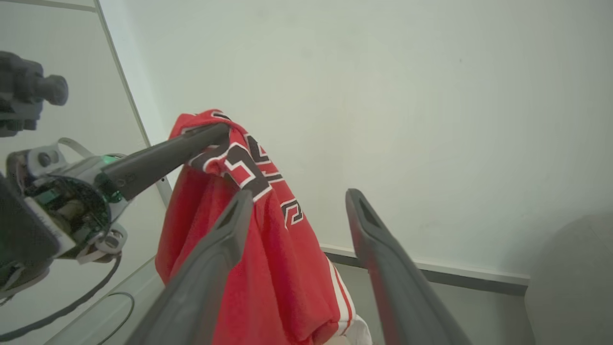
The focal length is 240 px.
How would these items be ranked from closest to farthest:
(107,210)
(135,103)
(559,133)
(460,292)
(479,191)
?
(107,210) → (559,133) → (479,191) → (460,292) → (135,103)

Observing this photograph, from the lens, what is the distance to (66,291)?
628 millimetres

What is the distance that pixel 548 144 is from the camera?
16.95 inches

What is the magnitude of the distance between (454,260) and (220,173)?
665 mm

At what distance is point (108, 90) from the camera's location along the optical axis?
26.64 inches

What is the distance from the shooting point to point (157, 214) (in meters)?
0.852

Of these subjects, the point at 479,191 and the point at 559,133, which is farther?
the point at 479,191

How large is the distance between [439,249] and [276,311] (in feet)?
1.911

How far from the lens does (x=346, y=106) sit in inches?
21.96

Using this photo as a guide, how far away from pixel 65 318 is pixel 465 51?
1.188m

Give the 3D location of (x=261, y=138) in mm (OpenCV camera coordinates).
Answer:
(-137, -154, 695)

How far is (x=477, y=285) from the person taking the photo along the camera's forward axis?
1.994 ft

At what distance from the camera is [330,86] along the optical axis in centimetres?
55.3

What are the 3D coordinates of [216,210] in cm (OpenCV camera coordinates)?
(-6.3, 1.4, 16.0)

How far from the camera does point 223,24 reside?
1.945 feet

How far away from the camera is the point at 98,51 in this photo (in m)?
0.639

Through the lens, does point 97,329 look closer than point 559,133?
No

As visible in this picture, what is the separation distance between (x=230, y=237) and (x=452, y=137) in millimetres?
546

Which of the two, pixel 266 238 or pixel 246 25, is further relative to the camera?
pixel 246 25

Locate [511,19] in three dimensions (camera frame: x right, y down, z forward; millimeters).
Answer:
(350, -294, 380)

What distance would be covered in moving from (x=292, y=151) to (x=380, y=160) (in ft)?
0.805

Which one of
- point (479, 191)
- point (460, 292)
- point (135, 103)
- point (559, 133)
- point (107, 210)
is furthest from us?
point (135, 103)

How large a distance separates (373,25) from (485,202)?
455 mm
